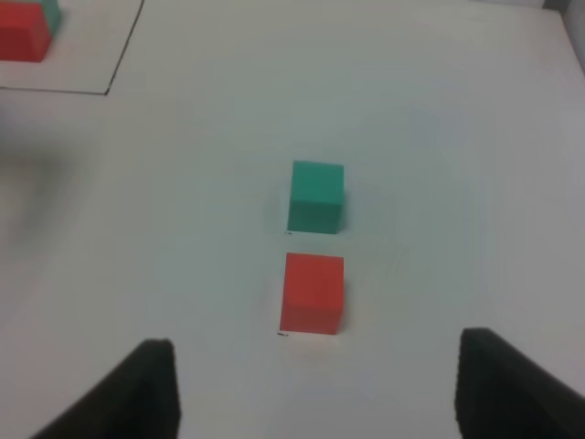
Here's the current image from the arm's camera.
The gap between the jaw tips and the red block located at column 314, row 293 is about 24.6 centimetres.
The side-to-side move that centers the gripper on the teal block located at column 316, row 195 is 1.6 centimetres right.
